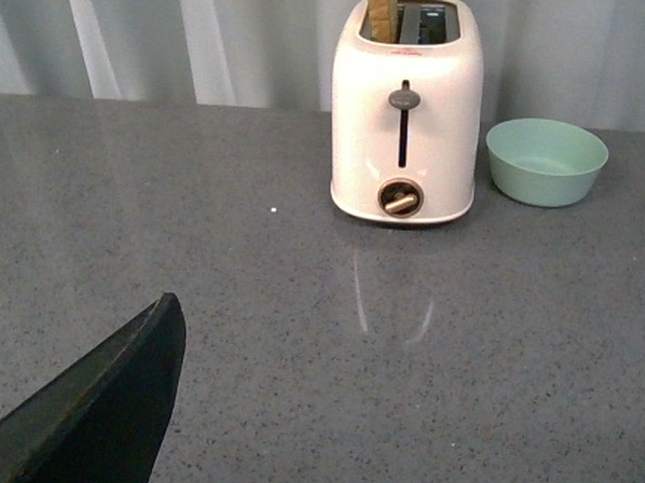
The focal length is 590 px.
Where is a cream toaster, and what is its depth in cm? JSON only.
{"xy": [406, 96], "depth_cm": 44.4}
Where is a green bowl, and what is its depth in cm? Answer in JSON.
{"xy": [570, 157], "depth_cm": 62.9}
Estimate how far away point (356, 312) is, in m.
0.450
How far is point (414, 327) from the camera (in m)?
0.437
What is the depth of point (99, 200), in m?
0.592
